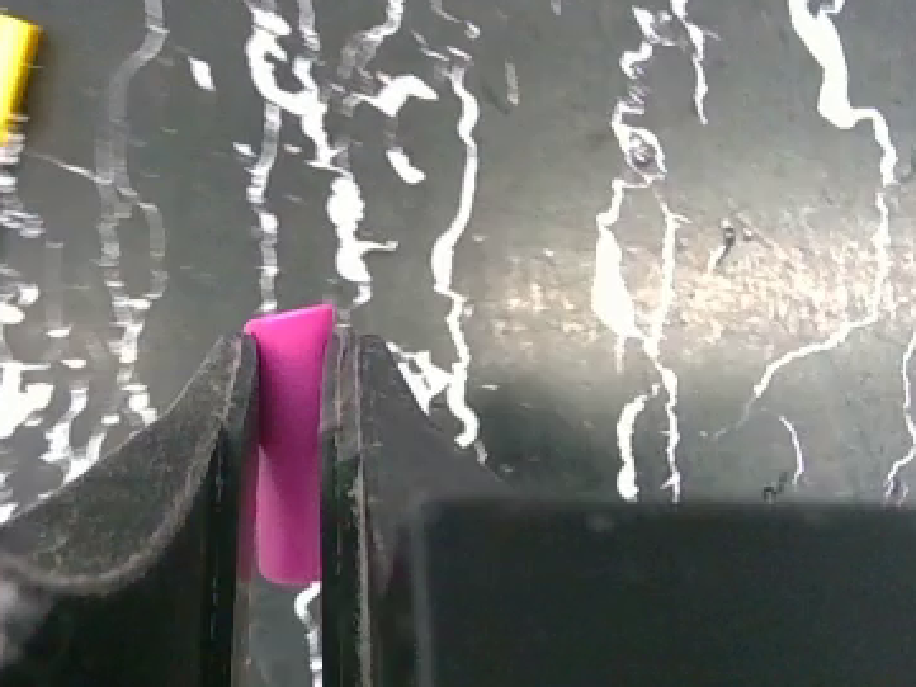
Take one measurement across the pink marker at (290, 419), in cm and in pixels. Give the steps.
Physical size ~ 3.8 cm
Endpoints: (290, 313), (290, 584)
Size in pixels = 584 - 313 = 271 px
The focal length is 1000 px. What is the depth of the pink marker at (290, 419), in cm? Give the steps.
Depth = focal length * physical size / size in pixels = 1000 * 3.8 / 271 = 14.0 cm
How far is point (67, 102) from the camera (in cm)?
30.9
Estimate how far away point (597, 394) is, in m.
0.250
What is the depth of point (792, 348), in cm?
23.8
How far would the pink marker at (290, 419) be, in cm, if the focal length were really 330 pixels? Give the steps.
Depth = focal length * physical size / size in pixels = 330 * 3.8 / 271 = 4.6 cm
